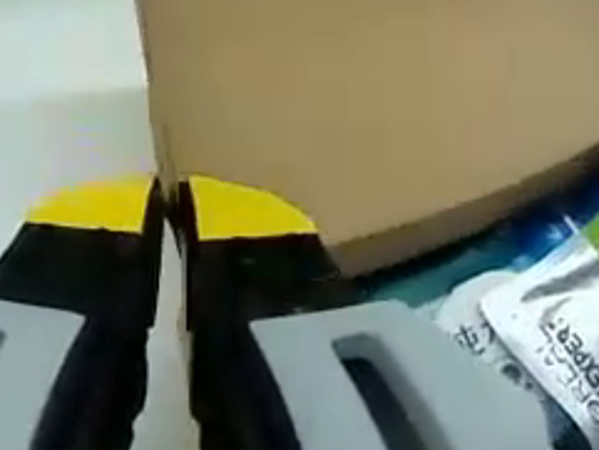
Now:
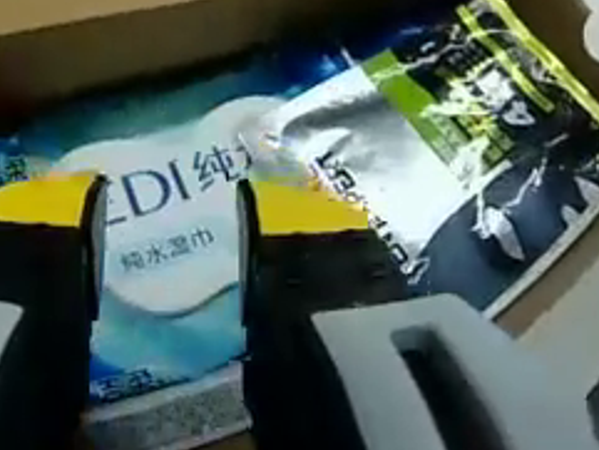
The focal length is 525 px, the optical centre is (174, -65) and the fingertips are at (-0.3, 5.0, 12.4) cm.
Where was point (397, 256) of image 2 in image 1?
out of view
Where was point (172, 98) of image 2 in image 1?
[418, 280]
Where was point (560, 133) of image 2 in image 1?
out of view
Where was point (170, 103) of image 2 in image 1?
[416, 285]
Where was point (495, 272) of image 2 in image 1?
out of view
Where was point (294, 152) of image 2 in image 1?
[530, 318]
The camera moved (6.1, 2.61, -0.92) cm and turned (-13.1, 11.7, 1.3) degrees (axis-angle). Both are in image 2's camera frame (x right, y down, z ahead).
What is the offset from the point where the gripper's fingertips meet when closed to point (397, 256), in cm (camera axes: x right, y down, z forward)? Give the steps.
Match in image 1: out of view, so can't triangulate
Depth ≈ 14.5 cm
Right of the camera ≈ 7.7 cm
Down from the camera ≈ 11.1 cm
Offset = (right, down, depth) − fingertips = (7.7, 11.1, 14.5) − (-0.3, 5.0, 12.4) = (8.0, 6.1, 2.1) cm
Between the fingers? no
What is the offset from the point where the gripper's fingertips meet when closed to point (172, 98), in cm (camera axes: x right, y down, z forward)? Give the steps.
Match in image 1: (418, 280)
Lens distortion: too large to triangulate
Depth ≈ 20.2 cm
Right of the camera ≈ -0.1 cm
Down from the camera ≈ 6.5 cm
Offset = (right, down, depth) − fingertips = (-0.1, 6.5, 20.2) − (-0.3, 5.0, 12.4) = (0.2, 1.5, 7.8) cm
Between the fingers? no
